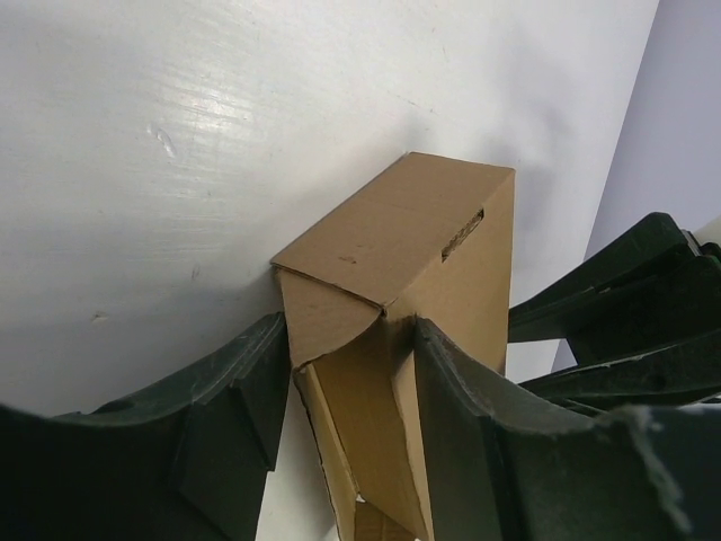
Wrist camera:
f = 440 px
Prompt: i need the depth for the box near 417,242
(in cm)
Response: 14.9

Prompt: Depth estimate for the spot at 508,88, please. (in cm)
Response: 27.0

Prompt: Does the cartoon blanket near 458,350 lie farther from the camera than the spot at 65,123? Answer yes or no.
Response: no cartoon blanket in view

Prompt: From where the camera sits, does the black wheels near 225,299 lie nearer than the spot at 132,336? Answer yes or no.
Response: not in this picture

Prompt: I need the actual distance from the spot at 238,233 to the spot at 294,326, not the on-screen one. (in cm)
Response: 3.4

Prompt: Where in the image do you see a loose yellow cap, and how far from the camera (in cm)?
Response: no loose yellow cap visible

